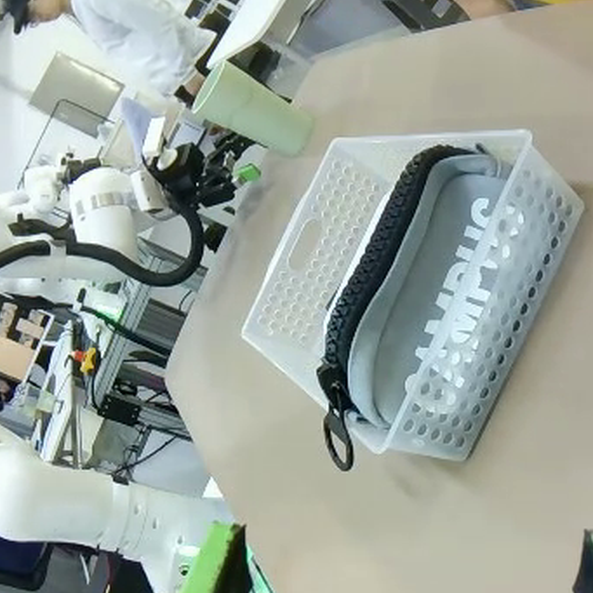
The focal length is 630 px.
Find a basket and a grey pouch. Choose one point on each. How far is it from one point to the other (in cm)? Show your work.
Basket: at (515, 246), depth ≈ 37.5 cm
Grey pouch: at (383, 312), depth ≈ 39.2 cm
Offset in the image plane ≈ 9.0 cm
Depth offset = 39.2 - 37.5 = 1.7 cm
Straight-line distance = √(offset in the image plane² + depth offset²) = √(9.0² + 1.7²) = 9.2 cm
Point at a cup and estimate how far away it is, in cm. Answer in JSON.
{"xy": [232, 99], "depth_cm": 79.6}
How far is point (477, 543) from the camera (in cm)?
37.6
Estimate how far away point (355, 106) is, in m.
0.77
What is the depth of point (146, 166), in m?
0.91
